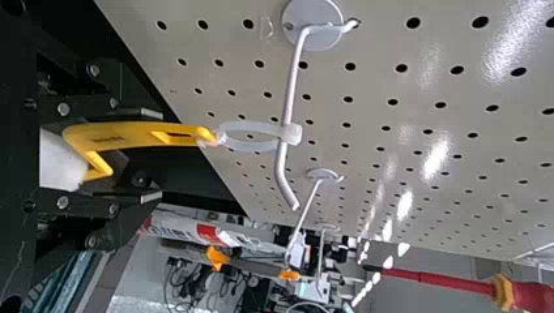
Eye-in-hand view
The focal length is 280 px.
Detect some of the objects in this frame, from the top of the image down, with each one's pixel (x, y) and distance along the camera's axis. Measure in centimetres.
1. metal pegboard hook: [331, 30]; 14.7 cm
2. white pegboard: [437, 118]; 19.0 cm
3. metal pegboard hook: [320, 176]; 29.7 cm
4. metal pegboard hook: [324, 227]; 44.1 cm

